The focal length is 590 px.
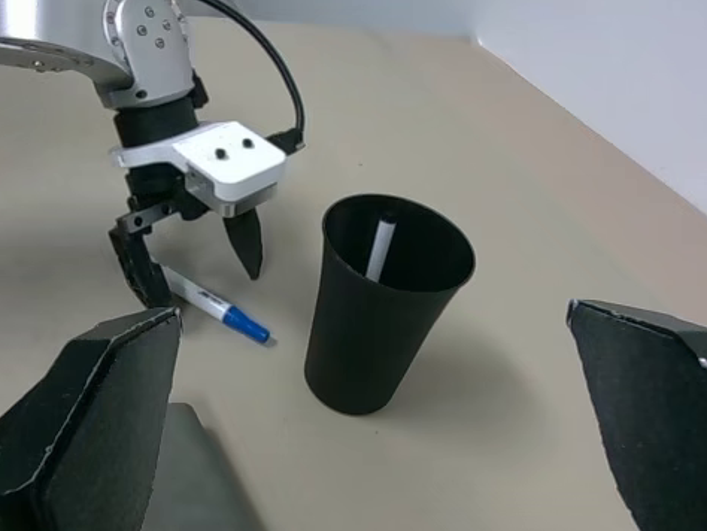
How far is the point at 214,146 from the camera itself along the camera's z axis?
31.3 centimetres

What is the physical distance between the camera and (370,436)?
1.111ft

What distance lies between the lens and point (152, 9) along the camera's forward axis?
306 millimetres

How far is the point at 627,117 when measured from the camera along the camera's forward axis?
0.758 meters

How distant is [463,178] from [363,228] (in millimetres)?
292

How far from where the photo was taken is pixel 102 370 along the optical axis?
0.231ft

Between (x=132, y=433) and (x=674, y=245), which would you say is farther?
(x=674, y=245)

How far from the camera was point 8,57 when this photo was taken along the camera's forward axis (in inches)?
10.86

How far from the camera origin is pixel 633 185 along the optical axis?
67.1 centimetres

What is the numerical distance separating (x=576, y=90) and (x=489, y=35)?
7.63 inches

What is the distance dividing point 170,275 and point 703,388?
13.71 inches

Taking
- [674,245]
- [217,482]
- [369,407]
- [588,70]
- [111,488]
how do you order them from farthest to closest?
[588,70], [674,245], [369,407], [217,482], [111,488]

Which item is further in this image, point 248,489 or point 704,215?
point 704,215

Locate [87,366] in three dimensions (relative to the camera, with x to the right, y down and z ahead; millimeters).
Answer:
(-33, 13, 70)

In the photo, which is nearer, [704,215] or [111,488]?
[111,488]

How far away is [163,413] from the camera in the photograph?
9.4cm

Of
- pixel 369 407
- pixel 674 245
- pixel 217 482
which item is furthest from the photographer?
pixel 674 245

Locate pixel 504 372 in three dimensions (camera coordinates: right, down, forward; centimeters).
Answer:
(10.0, 7.1, 40.0)

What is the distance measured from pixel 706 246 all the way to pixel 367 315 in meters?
0.472

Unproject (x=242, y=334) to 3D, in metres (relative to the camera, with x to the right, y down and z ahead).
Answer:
(-0.071, 0.045, 0.371)

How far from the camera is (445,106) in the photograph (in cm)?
71.4

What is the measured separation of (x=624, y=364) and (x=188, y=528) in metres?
0.228

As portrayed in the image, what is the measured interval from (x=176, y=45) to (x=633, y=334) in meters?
0.302
